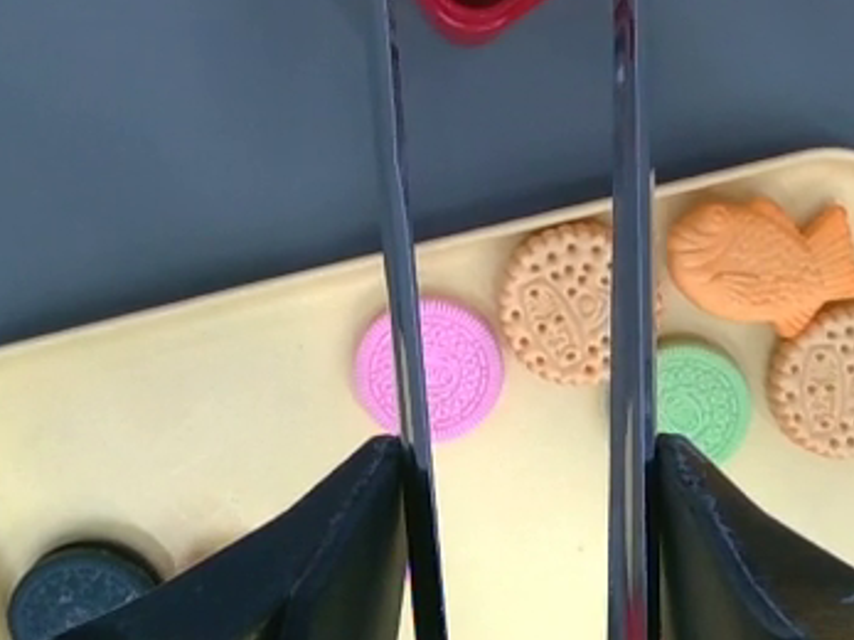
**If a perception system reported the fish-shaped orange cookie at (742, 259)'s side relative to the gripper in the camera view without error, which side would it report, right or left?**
right

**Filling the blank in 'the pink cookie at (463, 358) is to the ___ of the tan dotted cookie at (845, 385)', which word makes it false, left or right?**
right

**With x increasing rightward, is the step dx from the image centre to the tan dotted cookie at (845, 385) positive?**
yes

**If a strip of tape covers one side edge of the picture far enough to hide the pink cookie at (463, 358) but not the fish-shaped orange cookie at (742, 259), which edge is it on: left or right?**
left

